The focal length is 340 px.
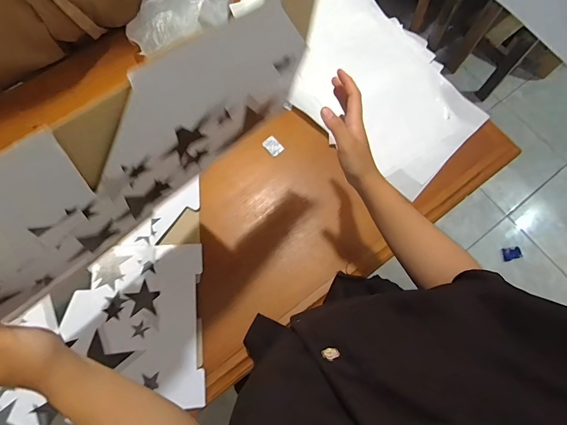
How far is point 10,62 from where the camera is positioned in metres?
0.72

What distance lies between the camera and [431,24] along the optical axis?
1526mm

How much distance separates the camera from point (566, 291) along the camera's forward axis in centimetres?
126.1

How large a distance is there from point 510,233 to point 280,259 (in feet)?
3.77

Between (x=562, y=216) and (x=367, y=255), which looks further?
(x=562, y=216)

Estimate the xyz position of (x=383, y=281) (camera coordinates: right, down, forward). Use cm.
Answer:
(13.8, 9.5, 47.4)

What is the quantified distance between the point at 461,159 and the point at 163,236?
23.56 inches

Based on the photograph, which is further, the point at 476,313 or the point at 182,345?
the point at 182,345

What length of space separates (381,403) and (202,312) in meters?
0.43

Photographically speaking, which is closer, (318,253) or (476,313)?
(476,313)

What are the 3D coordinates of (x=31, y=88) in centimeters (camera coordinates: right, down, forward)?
(-56.4, -27.8, 77.1)

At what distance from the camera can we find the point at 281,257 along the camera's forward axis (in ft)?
2.15

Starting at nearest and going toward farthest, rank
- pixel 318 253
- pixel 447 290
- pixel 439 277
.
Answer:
pixel 447 290 → pixel 439 277 → pixel 318 253

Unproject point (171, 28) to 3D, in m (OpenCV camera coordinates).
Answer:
(-0.214, -0.353, 0.659)

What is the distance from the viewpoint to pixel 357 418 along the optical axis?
23.1 centimetres

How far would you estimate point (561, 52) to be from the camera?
80.7 centimetres

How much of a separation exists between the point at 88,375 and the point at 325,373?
0.718 ft

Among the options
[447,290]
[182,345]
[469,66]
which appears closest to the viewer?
[447,290]

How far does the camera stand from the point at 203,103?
1.040 ft

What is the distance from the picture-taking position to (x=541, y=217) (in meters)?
1.36

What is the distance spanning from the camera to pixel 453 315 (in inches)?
10.46

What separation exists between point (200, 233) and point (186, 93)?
0.39m

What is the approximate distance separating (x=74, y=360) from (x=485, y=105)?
1862 mm
